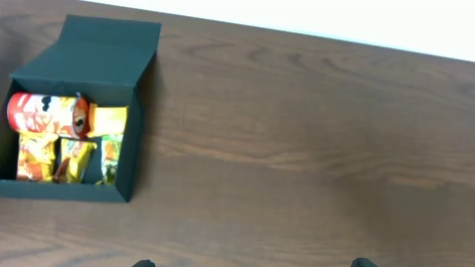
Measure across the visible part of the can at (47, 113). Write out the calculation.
Physical size: about 6.0 cm
Edges: (46, 132), (49, 95)
Size in the image = sqrt((49 - 46)^2 + (132 - 95)^2) = 37 px
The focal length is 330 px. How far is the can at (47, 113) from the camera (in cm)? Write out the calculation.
Distance = focal length * physical size / size in the image = 330 * 6.0 / 37 = 53.5 cm
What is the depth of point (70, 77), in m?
0.541
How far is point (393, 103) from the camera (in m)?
0.692
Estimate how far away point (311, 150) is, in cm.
62.0
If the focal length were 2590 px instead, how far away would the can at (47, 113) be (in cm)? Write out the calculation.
Distance = focal length * physical size / size in the image = 2590 * 6.0 / 37 = 420.0 cm
